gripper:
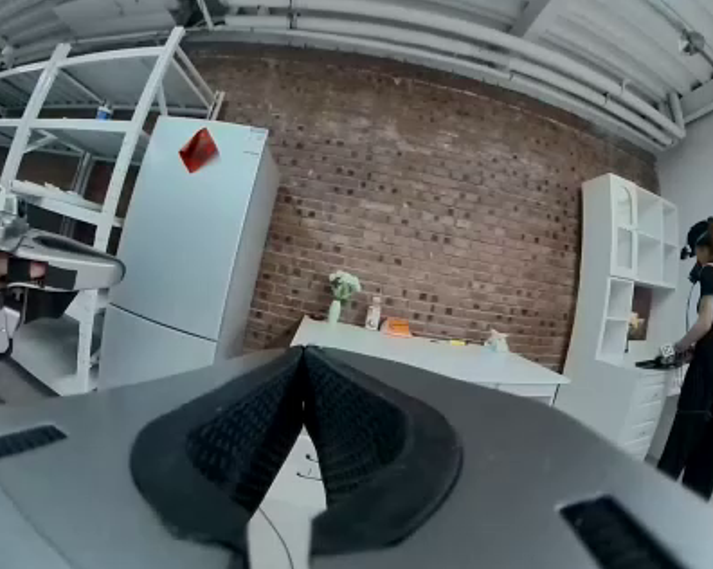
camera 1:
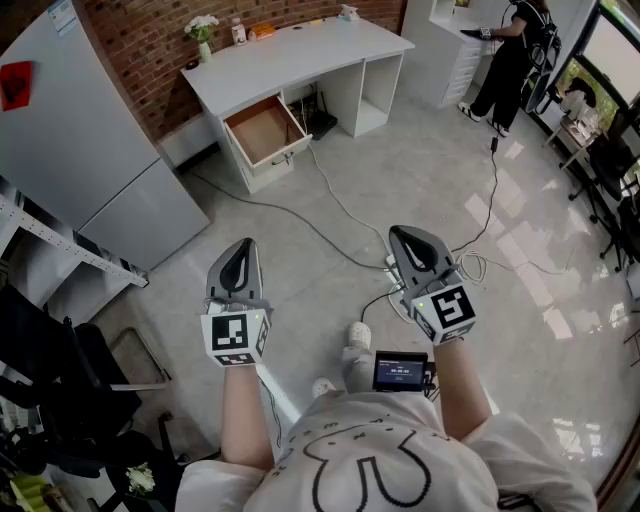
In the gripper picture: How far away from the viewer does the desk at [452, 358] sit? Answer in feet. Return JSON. {"estimate_ft": 4.1}
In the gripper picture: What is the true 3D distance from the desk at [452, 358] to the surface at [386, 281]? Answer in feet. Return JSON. {"estimate_ft": 1.9}
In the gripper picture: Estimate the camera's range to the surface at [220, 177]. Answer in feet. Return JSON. {"estimate_ft": 2.9}
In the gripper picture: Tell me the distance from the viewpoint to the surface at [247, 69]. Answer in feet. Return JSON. {"estimate_ft": 4.6}
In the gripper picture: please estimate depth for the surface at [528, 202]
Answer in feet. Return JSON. {"estimate_ft": 5.4}
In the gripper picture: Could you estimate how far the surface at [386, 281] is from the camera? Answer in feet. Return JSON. {"estimate_ft": 5.3}
